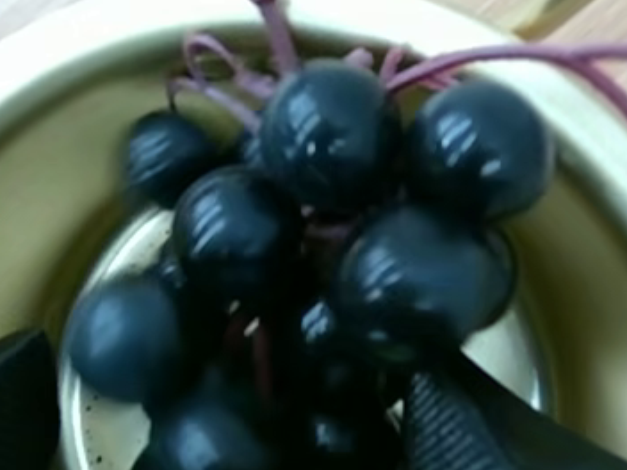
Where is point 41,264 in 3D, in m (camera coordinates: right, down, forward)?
(-0.063, 0.007, 0.160)

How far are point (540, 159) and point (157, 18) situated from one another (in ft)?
0.21

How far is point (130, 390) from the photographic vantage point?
3.94 inches

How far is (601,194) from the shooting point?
3.97 inches

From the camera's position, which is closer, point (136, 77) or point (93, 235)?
point (136, 77)

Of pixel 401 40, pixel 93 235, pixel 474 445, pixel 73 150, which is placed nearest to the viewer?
pixel 474 445

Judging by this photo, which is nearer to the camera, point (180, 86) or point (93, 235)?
point (180, 86)

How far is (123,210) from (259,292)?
0.08m

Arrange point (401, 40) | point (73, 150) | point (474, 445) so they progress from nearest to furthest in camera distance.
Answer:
1. point (474, 445)
2. point (401, 40)
3. point (73, 150)

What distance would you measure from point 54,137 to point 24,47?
2.0 cm

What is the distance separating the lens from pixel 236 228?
0.304 feet

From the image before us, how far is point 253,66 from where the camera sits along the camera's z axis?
11.5 centimetres

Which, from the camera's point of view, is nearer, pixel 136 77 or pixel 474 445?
pixel 474 445

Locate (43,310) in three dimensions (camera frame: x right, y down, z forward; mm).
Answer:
(-66, 18, 169)

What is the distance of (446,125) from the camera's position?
3.44 inches

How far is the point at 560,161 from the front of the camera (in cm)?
10.2

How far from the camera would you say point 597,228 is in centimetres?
10.5

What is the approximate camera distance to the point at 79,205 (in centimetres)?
15.5

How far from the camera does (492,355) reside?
0.16 m

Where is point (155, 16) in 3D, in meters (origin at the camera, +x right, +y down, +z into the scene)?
(-0.026, -0.036, 0.111)

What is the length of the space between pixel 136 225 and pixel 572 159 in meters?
0.11

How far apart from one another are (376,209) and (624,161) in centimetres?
3.6

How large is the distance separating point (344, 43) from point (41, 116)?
0.06m
